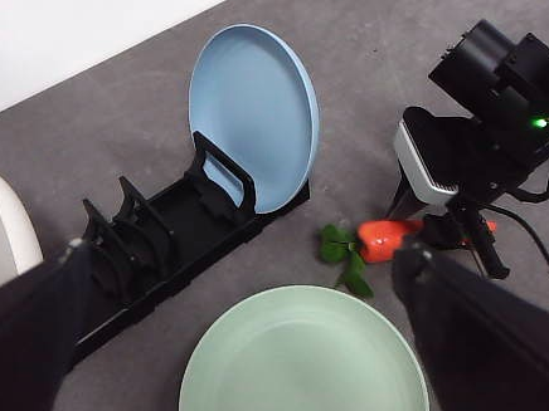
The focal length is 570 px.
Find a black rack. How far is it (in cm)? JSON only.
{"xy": [165, 238], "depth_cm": 61.0}
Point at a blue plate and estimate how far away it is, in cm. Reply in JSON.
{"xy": [252, 96], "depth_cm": 61.4}
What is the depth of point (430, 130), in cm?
46.6
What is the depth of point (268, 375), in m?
0.511
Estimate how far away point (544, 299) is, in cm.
53.1
